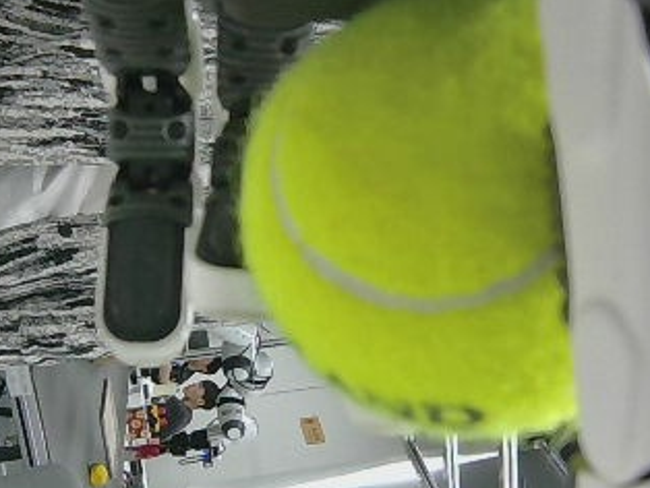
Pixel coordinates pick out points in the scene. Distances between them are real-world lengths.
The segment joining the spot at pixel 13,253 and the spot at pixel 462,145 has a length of 111.9 cm.
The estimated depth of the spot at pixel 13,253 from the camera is 114.3 cm.
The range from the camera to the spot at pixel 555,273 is 9.5 cm.
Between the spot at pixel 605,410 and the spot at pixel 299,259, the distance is 3.6 cm.
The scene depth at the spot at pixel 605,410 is 8.1 cm.
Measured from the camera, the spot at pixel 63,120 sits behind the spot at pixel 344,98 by 98.6 cm.
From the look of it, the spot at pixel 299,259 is 10.3 cm from the camera.
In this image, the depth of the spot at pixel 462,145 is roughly 9.5 cm.
